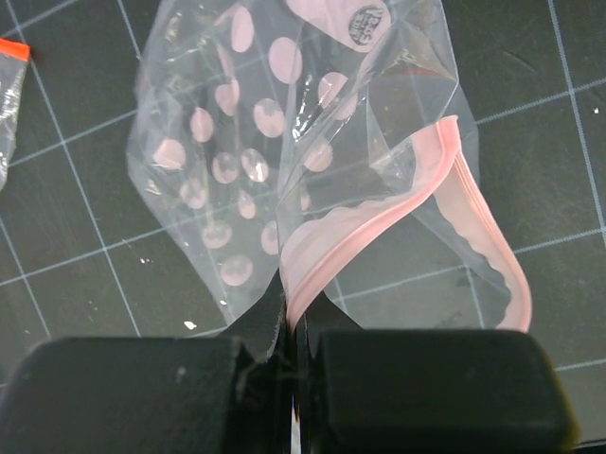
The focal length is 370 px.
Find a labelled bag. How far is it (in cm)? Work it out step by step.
Location: (304, 141)
Edges: (129, 165), (477, 165)
Size in pixels = 477 − 129 = 348 px
True size ≈ 30.1 cm
Distance = focal length × true size ÷ size in pixels = 370 × 30.1 ÷ 348 = 32.0 cm
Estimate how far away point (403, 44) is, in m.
0.284
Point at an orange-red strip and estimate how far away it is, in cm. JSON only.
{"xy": [17, 51], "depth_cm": 32.9}
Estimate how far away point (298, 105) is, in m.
0.304
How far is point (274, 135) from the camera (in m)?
0.310
